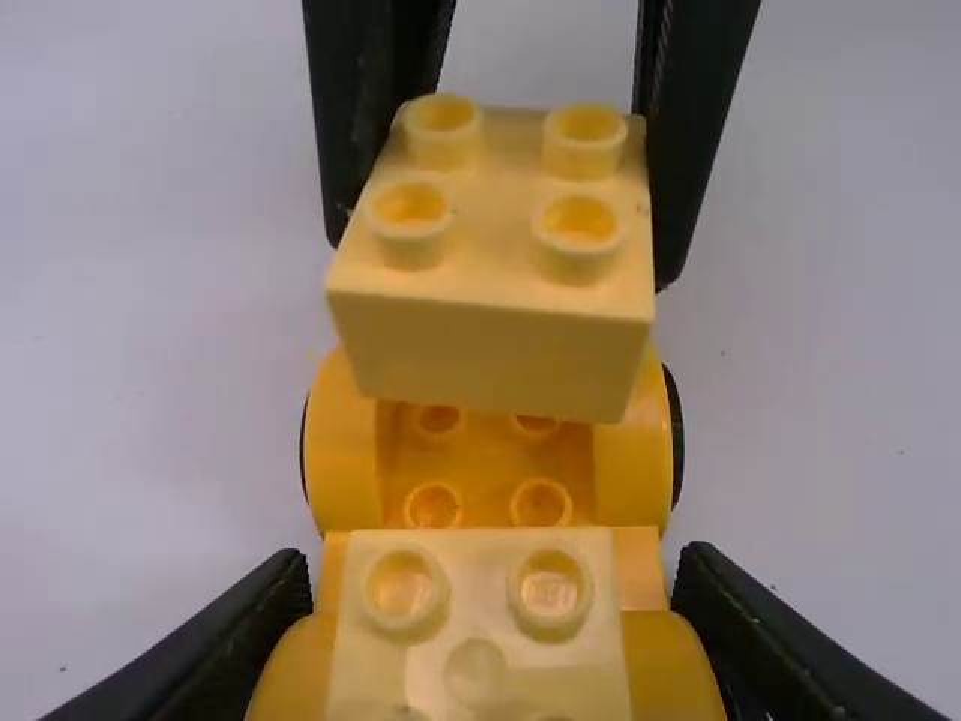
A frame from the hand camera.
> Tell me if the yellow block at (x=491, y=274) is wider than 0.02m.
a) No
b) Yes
b
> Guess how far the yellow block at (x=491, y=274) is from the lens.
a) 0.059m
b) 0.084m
a
